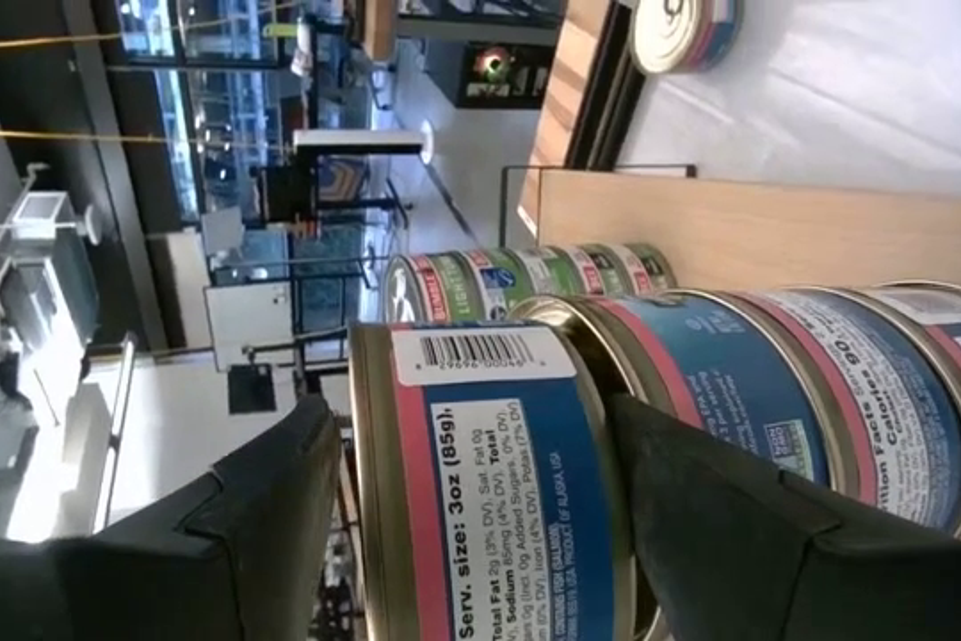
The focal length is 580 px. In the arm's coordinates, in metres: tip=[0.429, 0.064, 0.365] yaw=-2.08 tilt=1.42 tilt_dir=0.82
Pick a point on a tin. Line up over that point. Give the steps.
Tin: at (497, 552)
Spot straight below the gripper: (779, 411)
Error right in the picture ≈ 0.023 m, ignoring height (the point only appears left of the landing spot because of the viewpoint)
Error up in the picture ≈ -0.013 m
Picture right, in the arm's axes = (cos(yaw), sin(yaw)) = (cos(-2.08), sin(-2.08)) = (-0.487, -0.873)
Picture up, in the arm's axes = (-sin(yaw), cos(yaw)) = (0.873, -0.487)
Move = error right × picture right + error up × picture up = 0.023 × (-0.487, -0.873) + (-0.013) × (0.873, -0.487) = (-0.023, -0.014) m
Target = tip + move = (0.429, 0.064) + (-0.023, -0.014) = (0.406, 0.050) m
Length of the move = √((-0.023)² + (-0.014)²) = 0.027 m
Lined up to begin with (within 0.02 m)? 0.027 ≥ 0.02, so no
